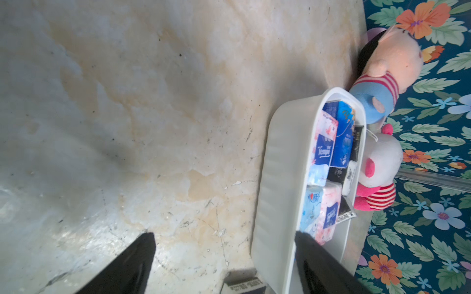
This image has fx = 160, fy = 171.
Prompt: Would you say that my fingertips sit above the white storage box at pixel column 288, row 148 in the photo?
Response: no

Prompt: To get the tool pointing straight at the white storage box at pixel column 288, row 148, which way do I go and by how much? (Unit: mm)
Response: right by 60 mm, up by 12 mm

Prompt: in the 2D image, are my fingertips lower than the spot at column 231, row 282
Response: no

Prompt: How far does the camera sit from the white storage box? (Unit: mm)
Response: 167 mm

